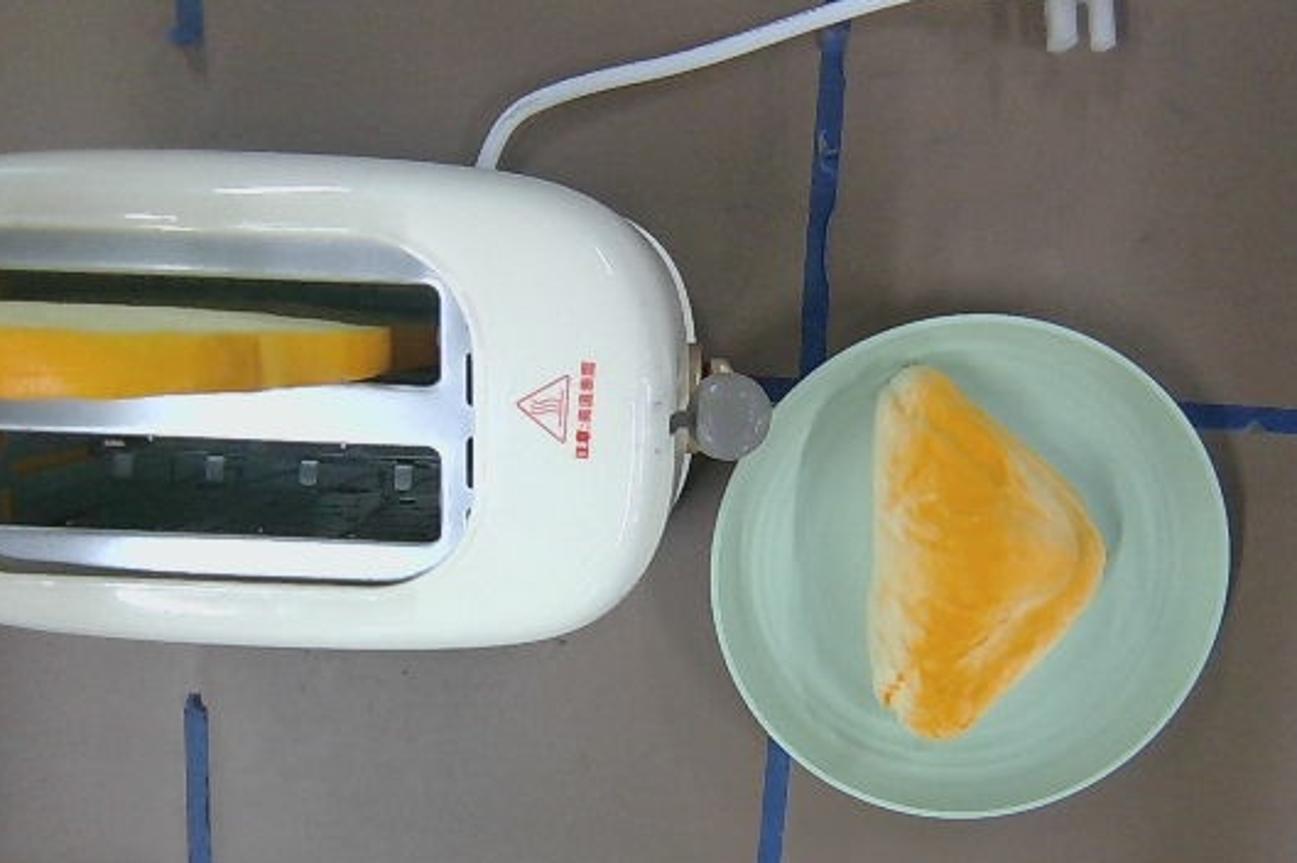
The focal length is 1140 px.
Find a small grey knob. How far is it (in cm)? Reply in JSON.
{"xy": [731, 410], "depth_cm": 31.5}
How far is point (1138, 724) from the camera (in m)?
0.447
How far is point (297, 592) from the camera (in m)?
0.302
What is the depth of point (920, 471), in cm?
40.8
